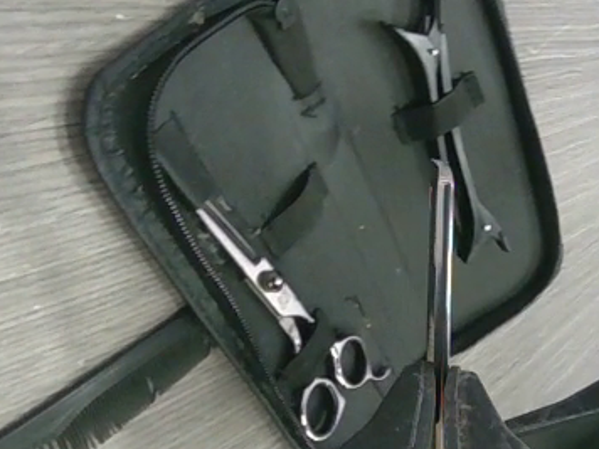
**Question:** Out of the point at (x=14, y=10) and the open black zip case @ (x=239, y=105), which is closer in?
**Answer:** point at (x=14, y=10)

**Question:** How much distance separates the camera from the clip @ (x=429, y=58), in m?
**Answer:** 0.304

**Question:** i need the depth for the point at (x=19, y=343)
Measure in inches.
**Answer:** 9.2

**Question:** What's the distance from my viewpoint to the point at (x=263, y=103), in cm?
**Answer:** 29.1

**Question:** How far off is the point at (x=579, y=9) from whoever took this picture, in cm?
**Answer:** 51.6

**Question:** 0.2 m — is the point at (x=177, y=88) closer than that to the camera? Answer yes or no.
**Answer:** no

